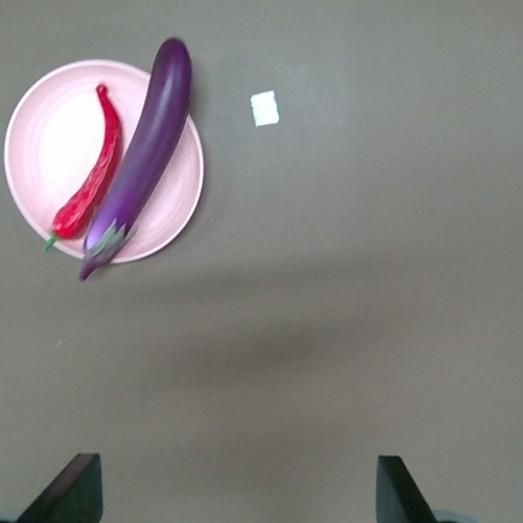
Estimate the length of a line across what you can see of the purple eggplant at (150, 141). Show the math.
True span ≈ 22.3 cm
Opposite edges: (101, 266), (187, 49)
Span in the image = √((187 - 101)² + (266 - 49)²) = 233 px
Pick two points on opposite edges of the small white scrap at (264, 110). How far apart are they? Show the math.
True span ≈ 3.3 cm
Opposite edges: (261, 93), (268, 125)
Span in the image = √((268 - 261)² + (125 - 93)²) = 33 px
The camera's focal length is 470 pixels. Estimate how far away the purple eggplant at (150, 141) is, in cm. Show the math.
Depth = focal length × true span / span in the image = 470 × 22.3 / 233 = 45.0 cm
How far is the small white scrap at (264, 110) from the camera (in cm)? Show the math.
Depth = focal length × true span / span in the image = 470 × 3.3 / 33 = 47.0 cm
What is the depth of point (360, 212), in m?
0.514
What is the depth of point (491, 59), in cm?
48.6
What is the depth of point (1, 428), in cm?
54.9
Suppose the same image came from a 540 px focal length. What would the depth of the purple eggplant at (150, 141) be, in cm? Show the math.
Depth = focal length × true span / span in the image = 540 × 22.3 / 233 = 51.7 cm
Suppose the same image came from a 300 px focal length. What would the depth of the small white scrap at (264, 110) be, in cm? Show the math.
Depth = focal length × true span / span in the image = 300 × 3.3 / 33 = 30.0 cm
